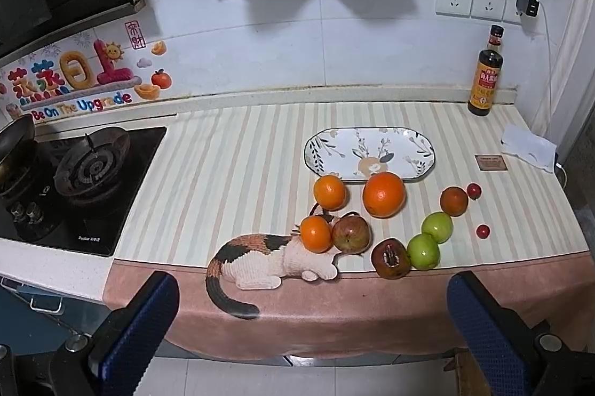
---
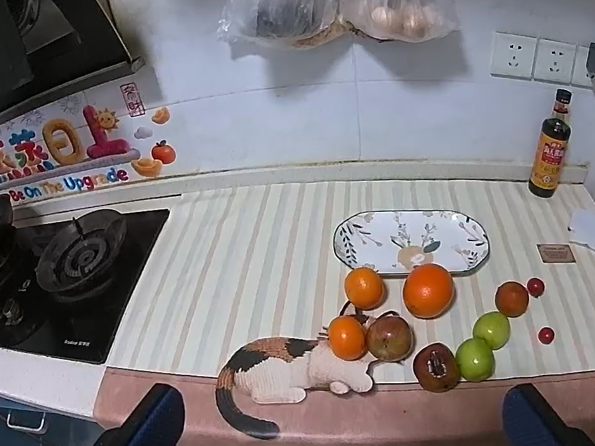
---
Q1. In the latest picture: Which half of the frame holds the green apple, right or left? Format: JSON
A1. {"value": "right"}

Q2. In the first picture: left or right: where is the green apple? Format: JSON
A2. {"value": "right"}

